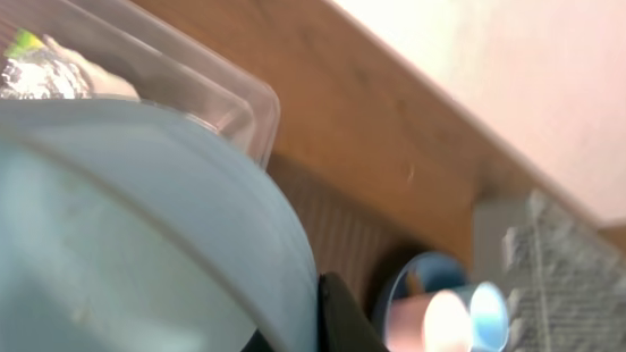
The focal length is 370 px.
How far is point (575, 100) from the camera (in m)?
0.651
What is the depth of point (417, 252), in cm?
52.8
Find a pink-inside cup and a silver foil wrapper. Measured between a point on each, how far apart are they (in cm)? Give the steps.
Pink-inside cup: at (429, 336), depth ~ 37.0 cm
Silver foil wrapper: at (41, 77), depth ~ 29.5 cm
Difference in the image plane ~ 41.7 cm
Depth difference = 37.0 - 29.5 = 7.5 cm
Distance = sqrt(difference in the image plane**2 + depth difference**2) = sqrt(41.7**2 + 7.5**2) = 42.4 cm
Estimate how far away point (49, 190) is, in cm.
11.0
